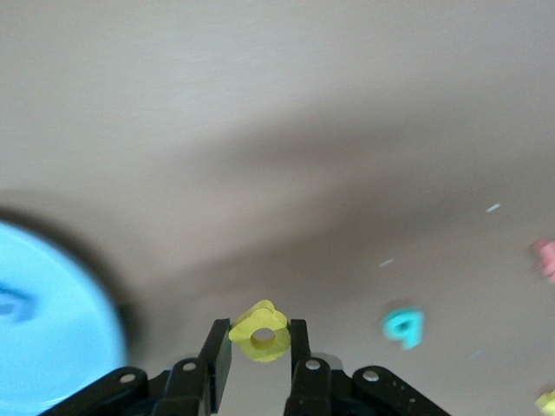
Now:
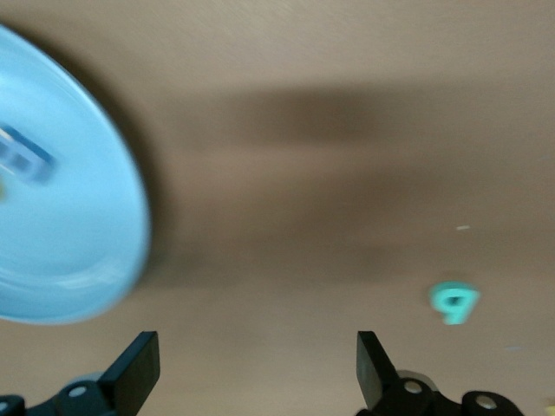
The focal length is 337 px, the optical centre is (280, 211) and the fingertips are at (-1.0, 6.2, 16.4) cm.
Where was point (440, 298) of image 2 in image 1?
[391, 327]
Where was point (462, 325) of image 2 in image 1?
[419, 345]
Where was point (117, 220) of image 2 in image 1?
[93, 333]
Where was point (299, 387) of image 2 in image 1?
out of view
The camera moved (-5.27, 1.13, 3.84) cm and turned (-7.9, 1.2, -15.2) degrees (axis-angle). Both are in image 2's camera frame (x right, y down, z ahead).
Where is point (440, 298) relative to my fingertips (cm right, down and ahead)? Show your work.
Match in image 1: (391, 327)
Lens distortion: small
Without the rotation = (391, 327) rotated by (7.9, -1.2, 15.2) degrees = (352, 300)
Shift in x = 352 - 440 = -88 px
Pixels from centre = 352 - 280 = 72 px
Depth = (focal length * move right - pixels from centre * move ahead) / shift = (337 * (-5.27) - 72 * 3.84) / (-88) = (-1775.99 - 276.48) / (-88) = -2052.47 / (-88) = 23.3 cm
Right of the camera = (x - centre x) * depth / focal length = (440 - 280) * 23.3 / 337 = 11.1 cm
Down from the camera = (y - centre y) * depth / focal length = (298 - 211) * 23.3 / 337 = 6.0 cm
Offset = (right, down, depth) - fingertips = (11.1, 6.0, 23.3) - (-1.0, 6.2, 16.4) = (12.1, -0.2, 6.9) cm
Between the fingers? no
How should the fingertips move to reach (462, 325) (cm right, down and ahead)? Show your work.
Match in image 1: (419, 345)
Lens distortion: small
Without the rotation = (419, 345) rotated by (7.9, -1.2, 15.2) degrees = (373, 322)
Shift in x = 373 - 462 = -89 px
Pixels from centre = 373 - 280 = 93 px
Depth = (focal length * move right - pixels from centre * move ahead) / shift = (337 * (-5.27) - 93 * 3.84) / (-89) = (-1775.99 - 357.12) / (-89) = -2133.11 / (-89) = 24.0 cm
Right of the camera ≈ 13.1 cm
Down from the camera ≈ 8.2 cm
Offset = (right, down, depth) - fingertips = (13.1, 8.2, 24.0) - (-1.0, 6.2, 16.4) = (14.1, 2.0, 7.6) cm
Between the fingers? no
